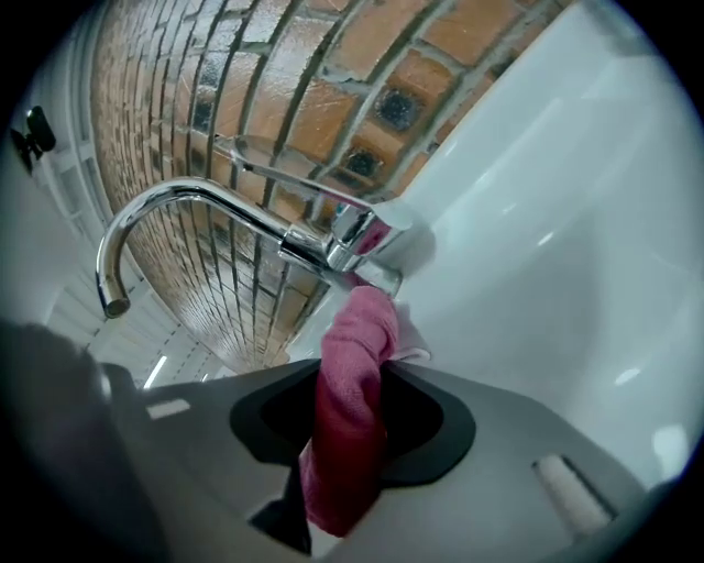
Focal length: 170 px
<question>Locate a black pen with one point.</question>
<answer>I can't tell, because I don't see any black pen.</answer>
